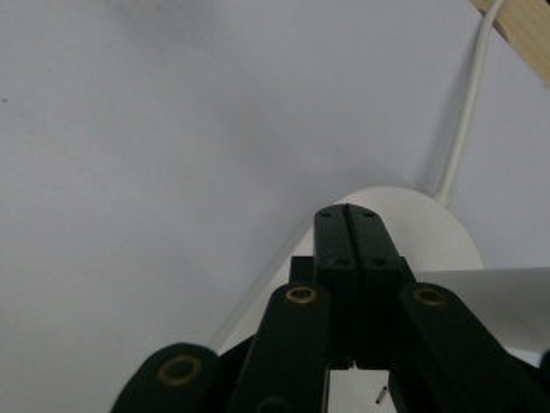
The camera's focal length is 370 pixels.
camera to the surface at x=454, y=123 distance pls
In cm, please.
21.8 centimeters
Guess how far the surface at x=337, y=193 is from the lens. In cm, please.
19.3 centimeters
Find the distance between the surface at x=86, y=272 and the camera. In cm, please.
16.2 centimeters
